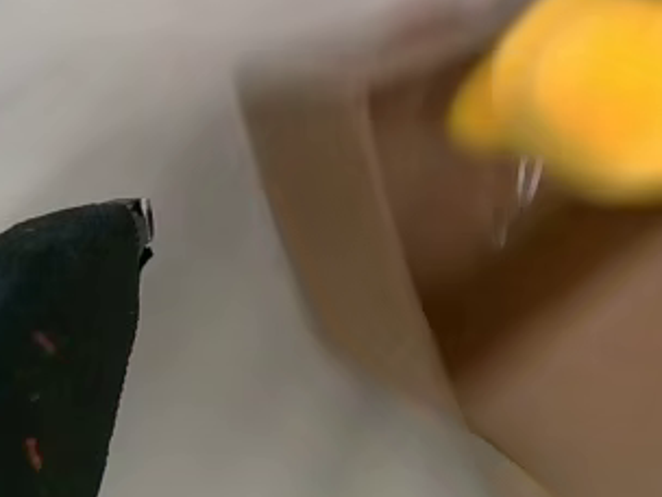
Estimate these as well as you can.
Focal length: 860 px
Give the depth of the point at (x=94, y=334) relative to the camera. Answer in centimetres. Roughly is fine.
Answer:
9
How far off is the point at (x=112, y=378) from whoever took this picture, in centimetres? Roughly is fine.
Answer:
9
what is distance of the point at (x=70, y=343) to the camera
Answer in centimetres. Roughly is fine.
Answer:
8
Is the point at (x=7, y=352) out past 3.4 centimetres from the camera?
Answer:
yes
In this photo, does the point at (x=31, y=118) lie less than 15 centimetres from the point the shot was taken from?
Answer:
no
